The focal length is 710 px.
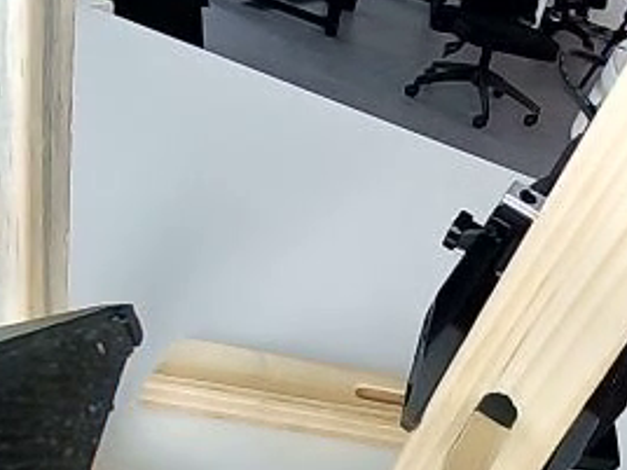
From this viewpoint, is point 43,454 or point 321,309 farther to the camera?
point 321,309

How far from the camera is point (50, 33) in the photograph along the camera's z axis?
222 millimetres

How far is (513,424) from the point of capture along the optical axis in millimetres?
183

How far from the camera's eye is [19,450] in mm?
75

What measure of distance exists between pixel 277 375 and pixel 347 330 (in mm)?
79

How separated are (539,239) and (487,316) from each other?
0.03 metres

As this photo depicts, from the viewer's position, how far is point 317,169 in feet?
2.02

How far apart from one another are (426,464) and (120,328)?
0.414 ft

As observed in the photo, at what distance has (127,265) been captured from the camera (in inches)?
17.61

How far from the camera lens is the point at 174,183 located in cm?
54.4

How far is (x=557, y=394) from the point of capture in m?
0.18

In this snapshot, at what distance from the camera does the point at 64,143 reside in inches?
9.56

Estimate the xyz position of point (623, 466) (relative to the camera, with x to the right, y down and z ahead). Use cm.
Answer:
(17.1, 13.0, 36.5)

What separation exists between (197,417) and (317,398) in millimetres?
56

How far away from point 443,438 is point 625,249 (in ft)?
0.24

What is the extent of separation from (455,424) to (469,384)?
0.01 metres

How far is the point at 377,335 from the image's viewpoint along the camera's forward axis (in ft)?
1.41

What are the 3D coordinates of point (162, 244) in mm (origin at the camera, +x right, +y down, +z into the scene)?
(-92, 7, 475)

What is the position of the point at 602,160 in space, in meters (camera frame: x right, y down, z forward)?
(0.070, -0.018, 0.163)
